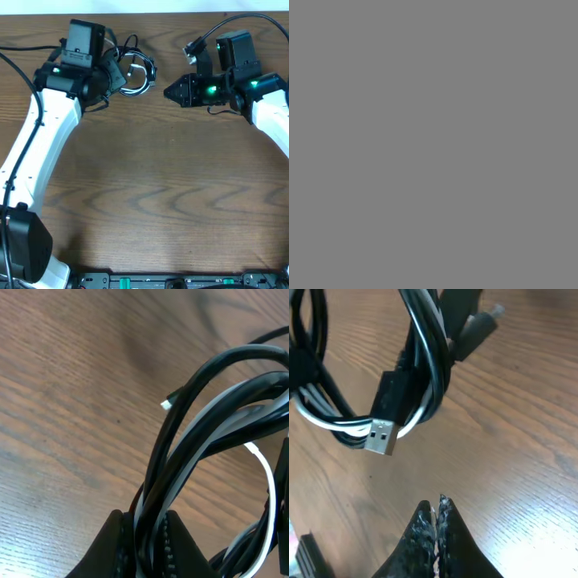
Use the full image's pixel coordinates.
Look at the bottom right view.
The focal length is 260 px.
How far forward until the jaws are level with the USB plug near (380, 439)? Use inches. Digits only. 0.8
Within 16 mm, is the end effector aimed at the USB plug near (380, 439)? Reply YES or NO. NO
